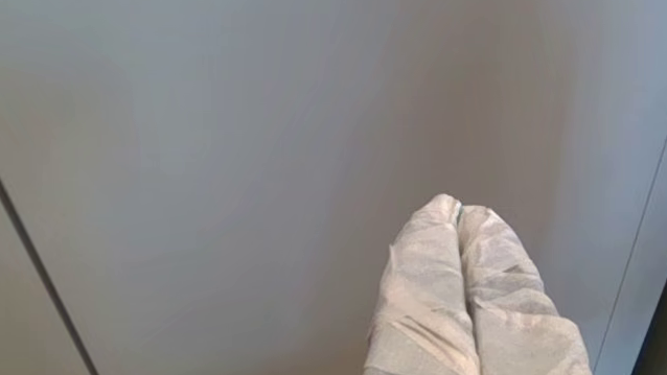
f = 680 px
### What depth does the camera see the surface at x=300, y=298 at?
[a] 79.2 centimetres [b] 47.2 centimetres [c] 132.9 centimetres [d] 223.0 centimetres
b

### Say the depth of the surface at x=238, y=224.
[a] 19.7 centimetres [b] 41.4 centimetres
b

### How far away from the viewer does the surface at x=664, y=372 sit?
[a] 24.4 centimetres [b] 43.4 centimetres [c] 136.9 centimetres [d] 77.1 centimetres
d

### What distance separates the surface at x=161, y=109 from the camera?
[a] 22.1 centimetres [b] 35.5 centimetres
b

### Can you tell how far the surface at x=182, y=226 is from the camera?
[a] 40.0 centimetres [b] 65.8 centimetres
a

